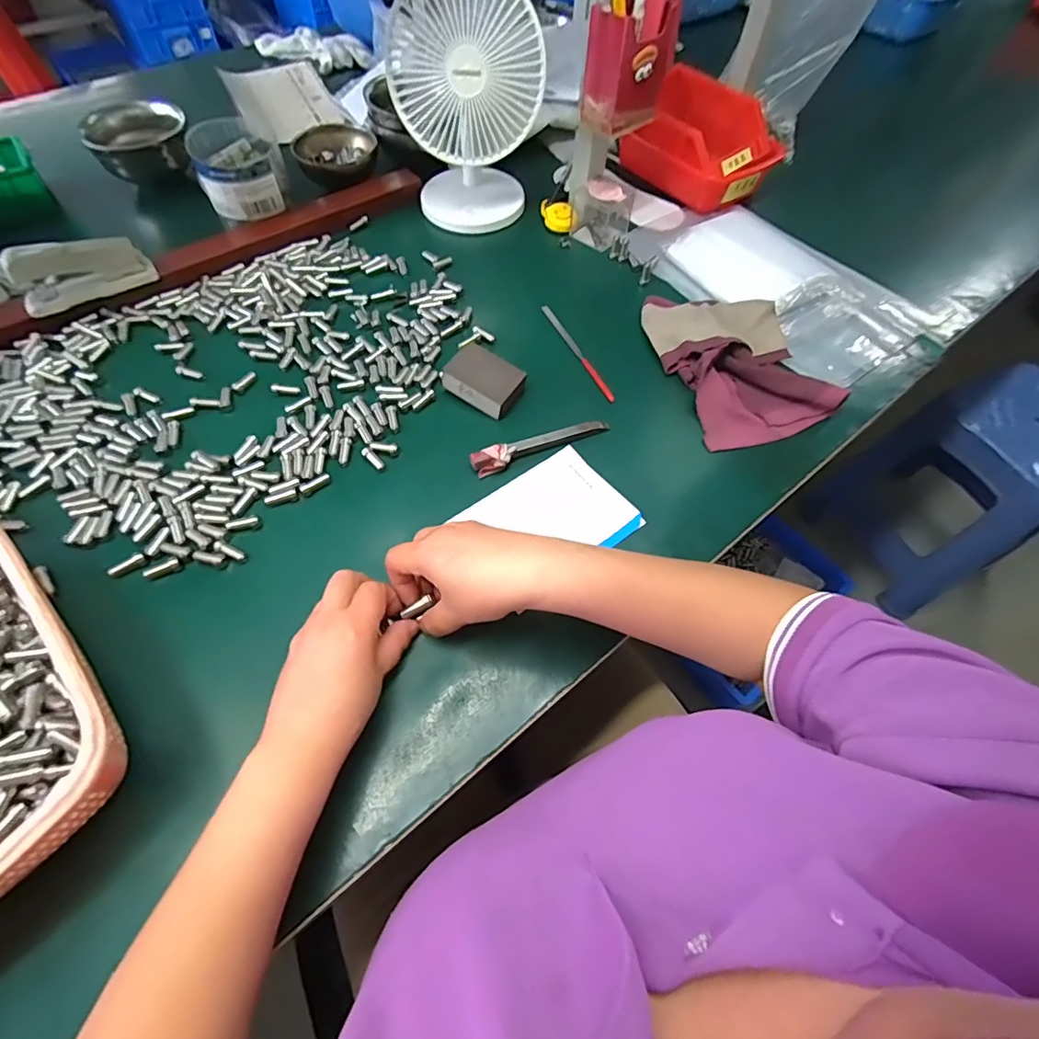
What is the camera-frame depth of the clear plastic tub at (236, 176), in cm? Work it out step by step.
Edges: (236, 117), (236, 222)
True size across the view ~ 13.2 cm
Size in the image = 222 - 117 = 105 px
Focal length ~ 520 px
Distance from the camera = focal length * true size / size in the image = 520 * 13.2 / 105 = 65.4 cm
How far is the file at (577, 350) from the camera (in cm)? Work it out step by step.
Edges: (543, 305), (614, 402)
True size across the view ~ 13.0 cm
Size in the image = sqrt((614 - 543)**2 + (402 - 305)**2) = 120 px
Distance from the camera = focal length * true size / size in the image = 520 * 13.0 / 120 = 56.3 cm
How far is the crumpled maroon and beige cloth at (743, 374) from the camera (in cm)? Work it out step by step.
Edges: (655, 295), (738, 449)
True size across the view ~ 18.3 cm
Size in the image = sqrt((738 - 655)**2 + (449 - 295)**2) = 175 px
Distance from the camera = focal length * true size / size in the image = 520 * 18.3 / 175 = 54.4 cm
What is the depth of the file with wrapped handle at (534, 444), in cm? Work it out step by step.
Edges: (472, 469), (602, 422)
True size across the view ~ 12.9 cm
Size in the image = sqrt((602 - 472)**2 + (469 - 422)**2) = 138 px
Distance from the camera = focal length * true size / size in the image = 520 * 12.9 / 138 = 48.6 cm
